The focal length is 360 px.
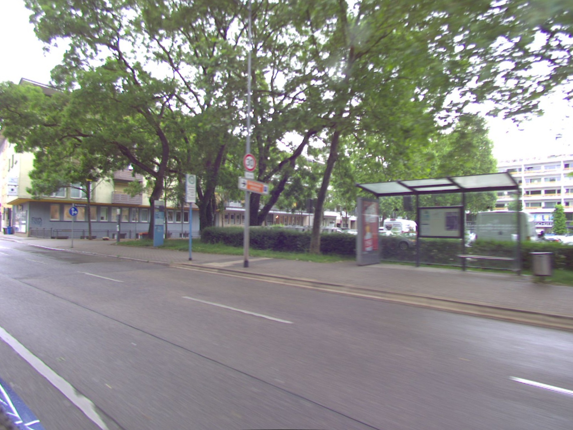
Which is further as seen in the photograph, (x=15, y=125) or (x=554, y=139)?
(x=15, y=125)

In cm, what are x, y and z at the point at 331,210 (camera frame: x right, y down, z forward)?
(874, -82, 6888)

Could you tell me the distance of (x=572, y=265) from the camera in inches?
440

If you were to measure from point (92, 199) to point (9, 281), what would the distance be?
35219 millimetres

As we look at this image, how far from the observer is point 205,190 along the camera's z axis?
26.1 metres

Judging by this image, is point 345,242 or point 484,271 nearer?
point 484,271

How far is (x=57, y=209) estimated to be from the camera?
128 ft

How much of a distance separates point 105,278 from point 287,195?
16.0 metres

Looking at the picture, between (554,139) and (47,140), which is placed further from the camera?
(47,140)

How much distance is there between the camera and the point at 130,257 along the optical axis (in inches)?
661

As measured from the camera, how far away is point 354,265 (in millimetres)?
12978

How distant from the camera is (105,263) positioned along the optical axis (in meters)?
14.7

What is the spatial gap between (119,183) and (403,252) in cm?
3837

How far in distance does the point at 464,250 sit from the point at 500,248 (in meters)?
1.35

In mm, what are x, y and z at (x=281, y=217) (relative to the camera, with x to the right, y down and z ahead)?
(-911, 464, 69306)

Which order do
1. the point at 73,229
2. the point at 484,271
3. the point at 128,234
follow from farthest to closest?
the point at 128,234
the point at 73,229
the point at 484,271

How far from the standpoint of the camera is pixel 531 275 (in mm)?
10258

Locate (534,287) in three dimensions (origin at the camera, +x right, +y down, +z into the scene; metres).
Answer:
(5.80, 1.64, 8.36)

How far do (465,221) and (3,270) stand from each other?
14882 mm

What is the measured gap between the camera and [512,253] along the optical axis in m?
12.2

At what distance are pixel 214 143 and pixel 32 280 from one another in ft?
38.4

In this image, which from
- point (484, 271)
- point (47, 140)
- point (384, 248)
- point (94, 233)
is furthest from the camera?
point (94, 233)

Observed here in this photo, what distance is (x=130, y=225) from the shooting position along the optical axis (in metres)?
45.3
